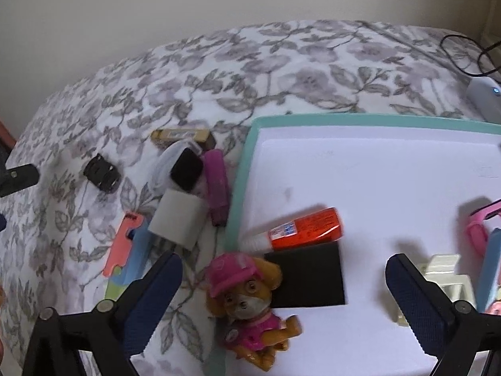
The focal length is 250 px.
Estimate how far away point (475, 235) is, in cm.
15.1
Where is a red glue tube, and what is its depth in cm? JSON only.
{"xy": [322, 225], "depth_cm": 16.7}
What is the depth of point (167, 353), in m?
0.150
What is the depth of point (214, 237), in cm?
20.2
